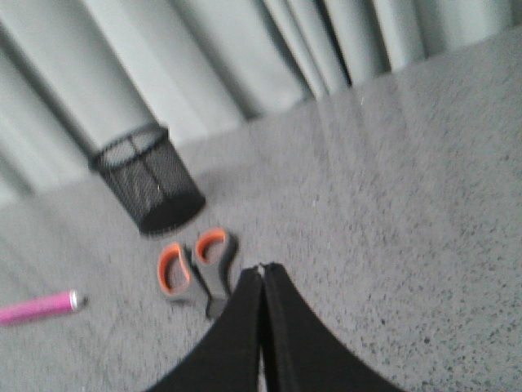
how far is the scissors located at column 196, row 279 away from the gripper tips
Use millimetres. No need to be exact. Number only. 223
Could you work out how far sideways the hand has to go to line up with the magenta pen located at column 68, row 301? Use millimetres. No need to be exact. left: 181
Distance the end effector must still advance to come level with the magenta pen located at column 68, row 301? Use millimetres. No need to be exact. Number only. 220
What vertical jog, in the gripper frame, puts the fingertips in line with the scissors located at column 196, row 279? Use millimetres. down: 115
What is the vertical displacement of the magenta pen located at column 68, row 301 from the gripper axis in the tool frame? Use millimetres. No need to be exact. down: 161
